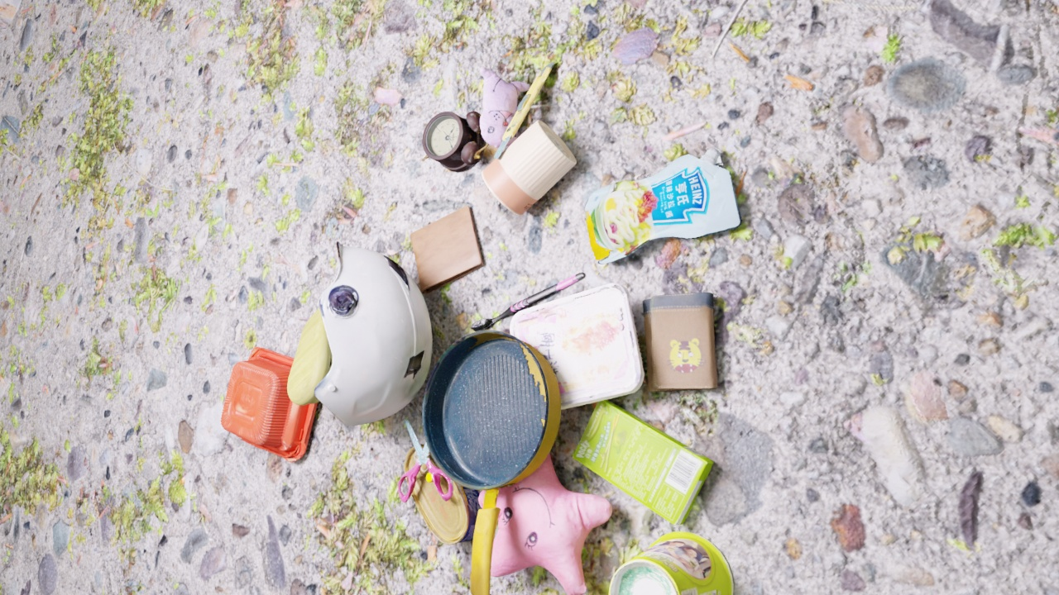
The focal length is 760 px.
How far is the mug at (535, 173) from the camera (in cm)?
104.7
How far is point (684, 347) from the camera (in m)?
0.89
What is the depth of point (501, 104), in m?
1.06
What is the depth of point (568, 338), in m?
0.93
